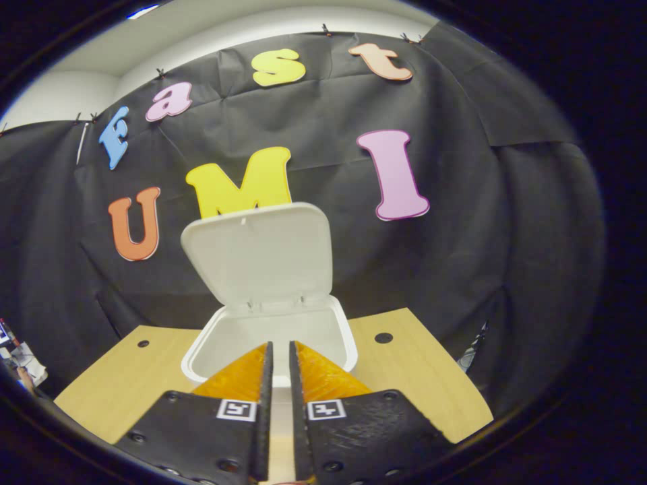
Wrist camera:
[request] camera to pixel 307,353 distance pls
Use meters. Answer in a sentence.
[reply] Pixel 307,353 sits about 0.126 meters away.
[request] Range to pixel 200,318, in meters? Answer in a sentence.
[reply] It's about 0.652 meters away.
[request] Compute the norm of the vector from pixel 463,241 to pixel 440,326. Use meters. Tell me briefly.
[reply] 0.358 meters or so.
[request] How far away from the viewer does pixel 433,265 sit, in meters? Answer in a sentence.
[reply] The camera is 0.650 meters from pixel 433,265.
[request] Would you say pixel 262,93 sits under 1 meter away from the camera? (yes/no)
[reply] yes
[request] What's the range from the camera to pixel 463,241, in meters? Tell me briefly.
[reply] Depth: 0.620 meters.
